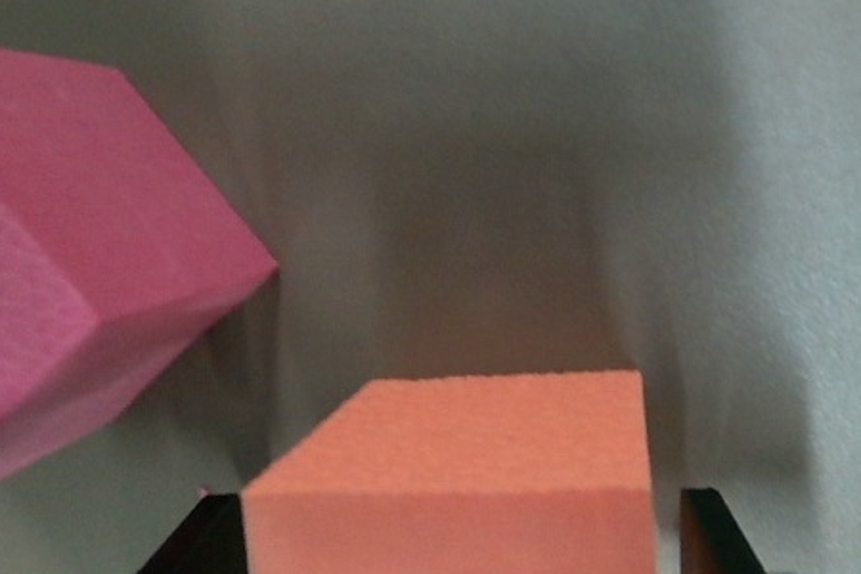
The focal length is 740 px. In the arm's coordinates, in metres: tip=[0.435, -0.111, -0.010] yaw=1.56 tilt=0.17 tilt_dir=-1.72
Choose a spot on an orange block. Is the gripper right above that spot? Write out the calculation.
Orange block: at (452, 527)
Going straight down, the gripper lands at: (464, 502)
Error right in the picture ≈ 0.012 m
Error up in the picture ≈ 0.024 m (as if seen from straight overhead; perspective puts the point's pixel below the landing spot)
Picture right, in the arm's axes = (cos(yaw), sin(yaw)) = (cos(1.56), sin(1.56)) = (0.011, 1.000)
Picture up, in the arm's axes = (-sin(yaw), cos(yaw)) = (-1.000, 0.011)
Move = error right × picture right + error up × picture up = 0.012 × (0.011, 1.000) + 0.024 × (-1.000, 0.011) = (-0.024, 0.012) m
Goal = tip + move = (0.435, -0.111) + (-0.024, 0.012) = (0.411, -0.099) m
Distance to move = √((-0.024)² + 0.012²) = 0.027 m
Lined up (within 0.02 m)? 0.027 ≥ 0.02, so no
